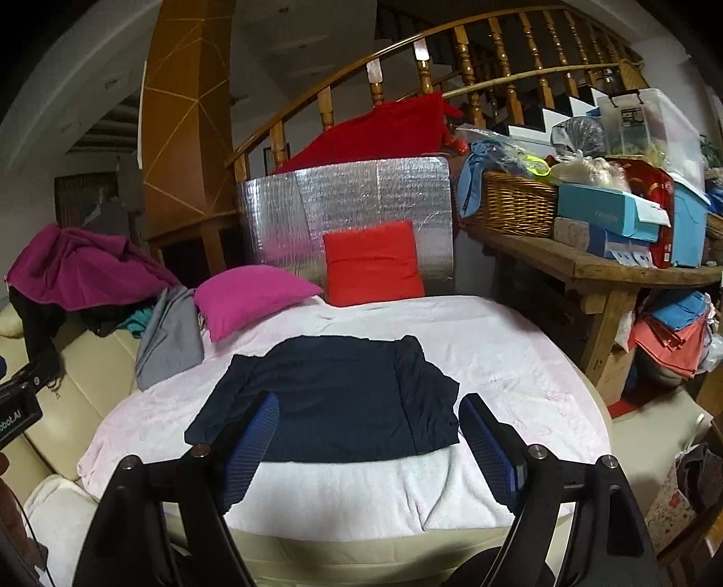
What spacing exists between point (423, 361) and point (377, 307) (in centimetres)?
46.1

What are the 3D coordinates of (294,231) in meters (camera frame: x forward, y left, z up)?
(1.241, 0.334, 0.413)

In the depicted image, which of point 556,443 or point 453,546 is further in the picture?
point 556,443

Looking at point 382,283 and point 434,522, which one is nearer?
point 434,522

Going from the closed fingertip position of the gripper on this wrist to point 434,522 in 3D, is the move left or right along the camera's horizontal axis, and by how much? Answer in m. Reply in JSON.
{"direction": "right", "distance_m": 0.095}

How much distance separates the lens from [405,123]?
3.391 ft

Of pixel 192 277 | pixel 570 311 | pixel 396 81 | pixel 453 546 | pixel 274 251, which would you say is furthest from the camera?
pixel 396 81

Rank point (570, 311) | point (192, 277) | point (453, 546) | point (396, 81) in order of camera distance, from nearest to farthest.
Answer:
1. point (453, 546)
2. point (570, 311)
3. point (192, 277)
4. point (396, 81)

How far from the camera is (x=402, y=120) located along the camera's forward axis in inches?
40.49

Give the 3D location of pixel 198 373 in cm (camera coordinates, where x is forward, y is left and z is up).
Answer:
(72.8, 51.0, -16.7)

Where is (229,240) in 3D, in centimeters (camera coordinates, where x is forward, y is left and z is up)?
(116.6, 64.1, 37.0)

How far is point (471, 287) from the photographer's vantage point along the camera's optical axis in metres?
1.346

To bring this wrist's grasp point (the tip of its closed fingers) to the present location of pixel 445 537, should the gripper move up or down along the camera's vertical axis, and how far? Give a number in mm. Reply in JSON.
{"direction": "down", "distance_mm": 265}

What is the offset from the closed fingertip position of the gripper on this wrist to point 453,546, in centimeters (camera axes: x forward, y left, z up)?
(13.9, -11.8, -27.3)

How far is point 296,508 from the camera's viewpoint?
0.342m

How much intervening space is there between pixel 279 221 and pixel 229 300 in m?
0.586

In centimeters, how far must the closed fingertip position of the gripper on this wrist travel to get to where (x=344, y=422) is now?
34.6

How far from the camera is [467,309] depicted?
0.905 m

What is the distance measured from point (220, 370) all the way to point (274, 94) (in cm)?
435.4

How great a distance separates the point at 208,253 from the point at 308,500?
3.607 feet

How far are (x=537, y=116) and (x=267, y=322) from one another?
1722mm

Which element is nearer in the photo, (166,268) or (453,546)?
(453,546)

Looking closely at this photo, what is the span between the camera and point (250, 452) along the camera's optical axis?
0.276ft

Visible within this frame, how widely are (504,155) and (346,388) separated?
820mm

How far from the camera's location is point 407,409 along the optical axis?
438 mm

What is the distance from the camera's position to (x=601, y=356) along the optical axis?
2.037 ft

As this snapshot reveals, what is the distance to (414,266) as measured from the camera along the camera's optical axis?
1.159 meters
